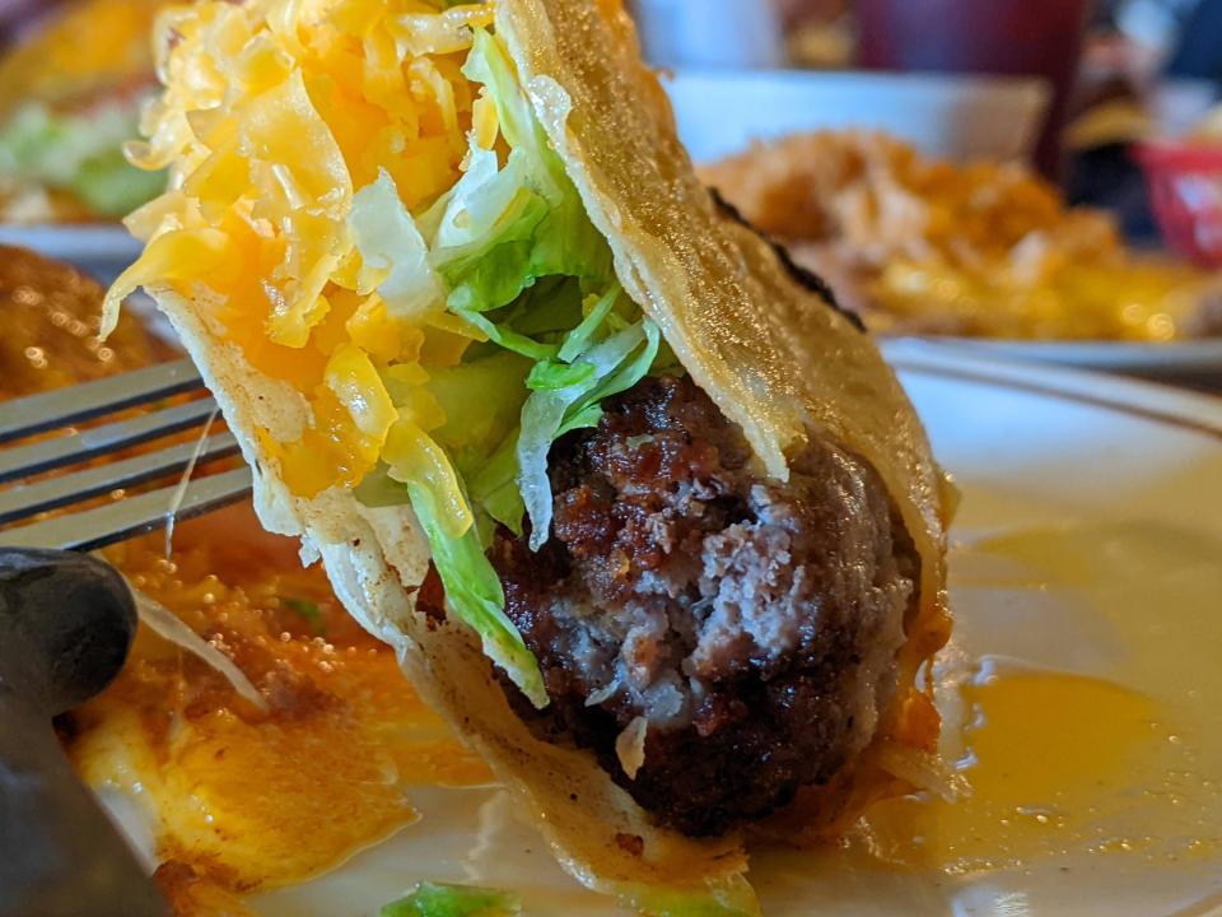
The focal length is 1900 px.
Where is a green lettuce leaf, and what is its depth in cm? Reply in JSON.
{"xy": [477, 594], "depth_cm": 22.3}
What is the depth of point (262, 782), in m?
0.231
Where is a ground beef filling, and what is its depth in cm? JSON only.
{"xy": [708, 608], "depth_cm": 21.8}
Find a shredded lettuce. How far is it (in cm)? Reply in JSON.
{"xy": [523, 355], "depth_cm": 22.8}
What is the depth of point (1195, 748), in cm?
24.7
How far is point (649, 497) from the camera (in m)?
0.219
